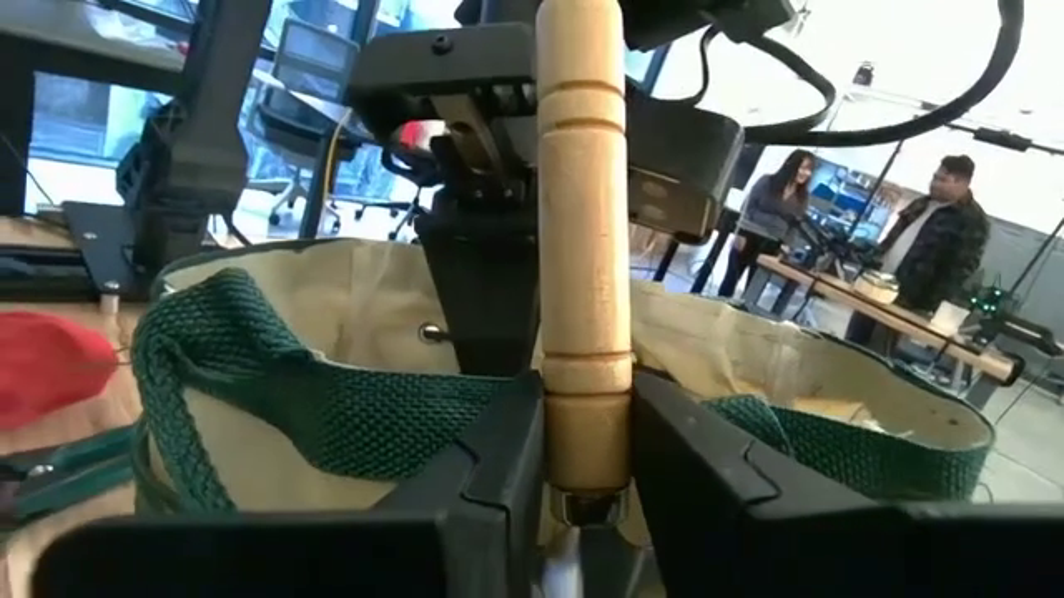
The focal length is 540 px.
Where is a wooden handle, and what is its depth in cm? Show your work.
Pixel: (586, 329)
Opposite edges: (540, 249), (627, 247)
Apparent size = √((627 − 540)² + (249 − 247)²) = 87 px
Actual size ≈ 1.6 cm
Depth = focal length × actual size ÷ apparent size = 540 × 1.6 ÷ 87 = 9.9 cm
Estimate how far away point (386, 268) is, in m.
0.213
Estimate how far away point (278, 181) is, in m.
3.019
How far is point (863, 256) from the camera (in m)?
3.277
